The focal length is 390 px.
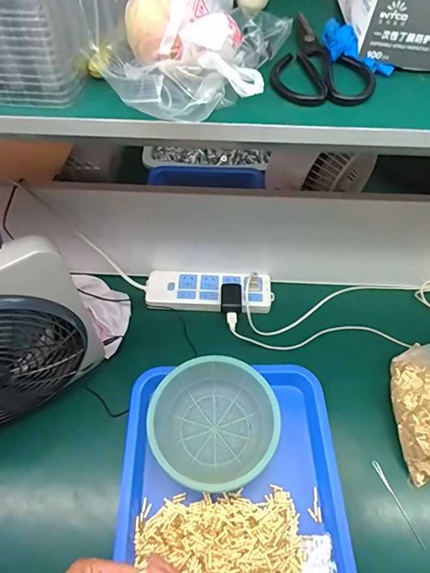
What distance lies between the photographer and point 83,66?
376mm

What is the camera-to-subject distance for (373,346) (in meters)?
0.689

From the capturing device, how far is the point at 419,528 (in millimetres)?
549

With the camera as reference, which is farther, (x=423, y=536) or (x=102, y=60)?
(x=423, y=536)

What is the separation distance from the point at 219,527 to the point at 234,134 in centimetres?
50.0

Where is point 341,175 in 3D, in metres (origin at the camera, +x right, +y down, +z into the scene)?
(0.214, -0.188, 0.666)

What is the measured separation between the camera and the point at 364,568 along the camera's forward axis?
0.534 metres

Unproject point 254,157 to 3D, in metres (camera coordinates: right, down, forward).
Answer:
(0.089, -0.290, 0.884)

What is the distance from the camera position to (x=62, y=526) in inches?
24.43

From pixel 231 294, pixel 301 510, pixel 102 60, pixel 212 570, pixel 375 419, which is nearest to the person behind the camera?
pixel 102 60

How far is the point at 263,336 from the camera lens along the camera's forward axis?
2.379 ft

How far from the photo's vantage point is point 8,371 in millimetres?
535

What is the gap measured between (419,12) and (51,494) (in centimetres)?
80.2

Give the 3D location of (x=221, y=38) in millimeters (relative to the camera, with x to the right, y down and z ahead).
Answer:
(5, -173, 275)

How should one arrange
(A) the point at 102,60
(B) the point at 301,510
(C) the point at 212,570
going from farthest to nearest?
1. (B) the point at 301,510
2. (C) the point at 212,570
3. (A) the point at 102,60

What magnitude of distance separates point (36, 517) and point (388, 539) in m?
0.533

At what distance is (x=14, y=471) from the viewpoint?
0.653 meters

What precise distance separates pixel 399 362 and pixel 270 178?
0.393 meters

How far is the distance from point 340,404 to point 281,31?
1.779 feet

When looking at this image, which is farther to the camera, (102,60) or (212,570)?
(212,570)

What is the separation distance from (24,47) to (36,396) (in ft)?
1.578

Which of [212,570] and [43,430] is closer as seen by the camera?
[212,570]

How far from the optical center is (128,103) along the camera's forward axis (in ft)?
1.127
